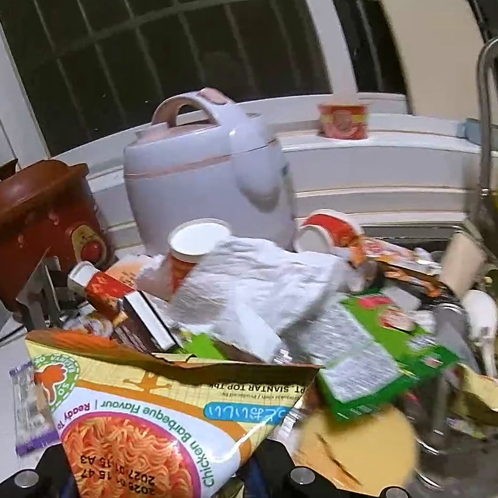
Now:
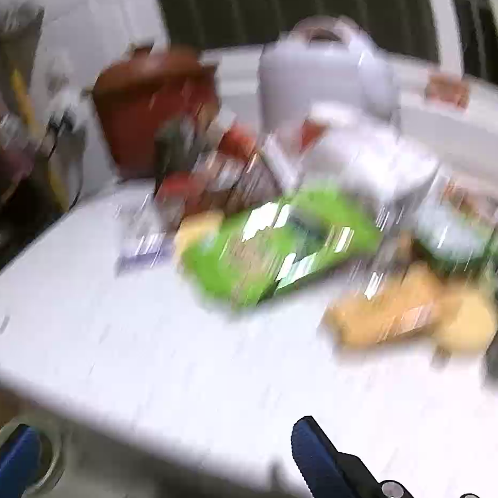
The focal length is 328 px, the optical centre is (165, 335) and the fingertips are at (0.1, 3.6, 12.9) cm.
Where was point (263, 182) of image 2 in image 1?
[136, 339]
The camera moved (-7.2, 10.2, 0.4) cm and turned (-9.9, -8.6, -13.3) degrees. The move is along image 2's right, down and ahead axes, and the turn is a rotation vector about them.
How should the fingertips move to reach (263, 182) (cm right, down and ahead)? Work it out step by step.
Match in image 1: (136, 339)
Lens distortion: too large to triangulate
Depth ≈ 26.7 cm
Right of the camera ≈ 9.0 cm
Down from the camera ≈ -14.0 cm
Offset = (right, down, depth) - fingertips = (9.0, -14.0, 26.7) - (0.1, 3.6, 12.9) = (8.9, -17.6, 13.8) cm
Between the fingers? no
